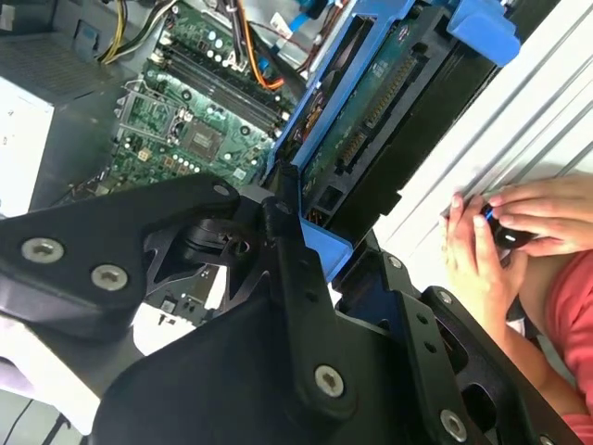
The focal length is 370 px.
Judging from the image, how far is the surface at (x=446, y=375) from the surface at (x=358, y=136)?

The distance is about 76 mm.

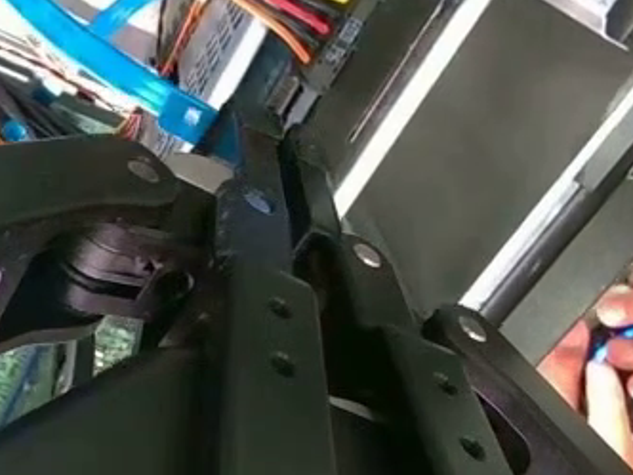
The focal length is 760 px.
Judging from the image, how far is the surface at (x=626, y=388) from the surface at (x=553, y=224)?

The distance is about 255 mm.

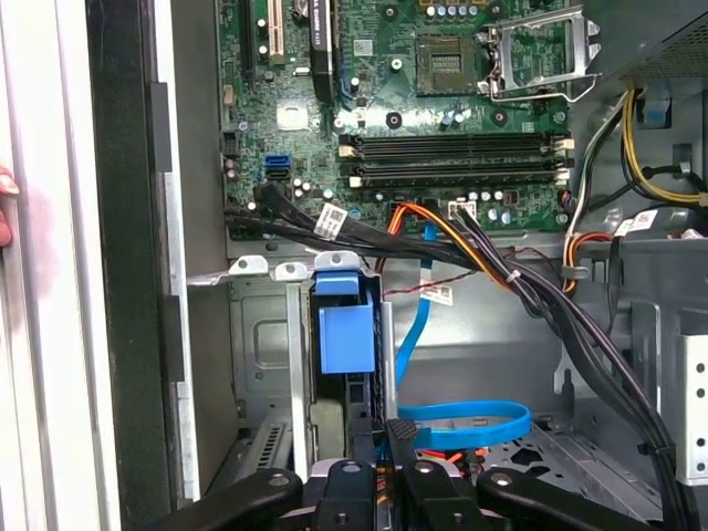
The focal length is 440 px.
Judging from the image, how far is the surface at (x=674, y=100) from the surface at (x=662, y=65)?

The distance is about 76 mm.

